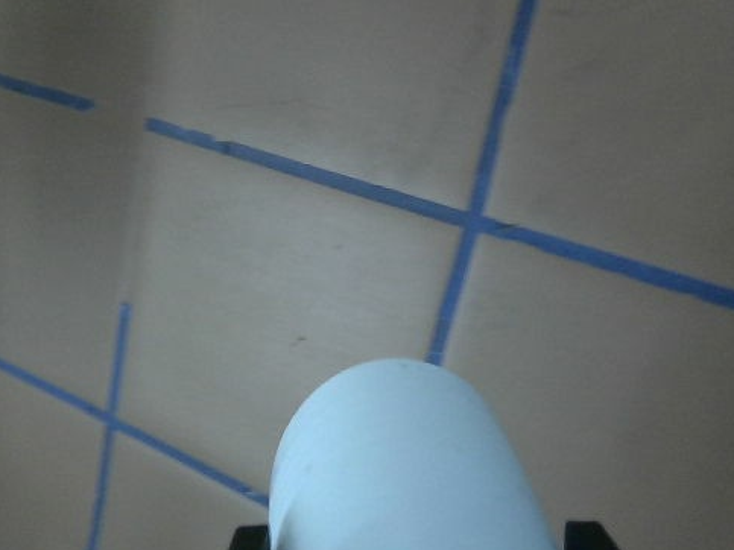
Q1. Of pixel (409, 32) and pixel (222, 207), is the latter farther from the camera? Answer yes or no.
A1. Yes.

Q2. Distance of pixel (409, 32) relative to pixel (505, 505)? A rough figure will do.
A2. 33 cm.

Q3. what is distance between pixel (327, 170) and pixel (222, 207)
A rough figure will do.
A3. 9 cm.

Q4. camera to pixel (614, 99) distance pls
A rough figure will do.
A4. 37 cm.

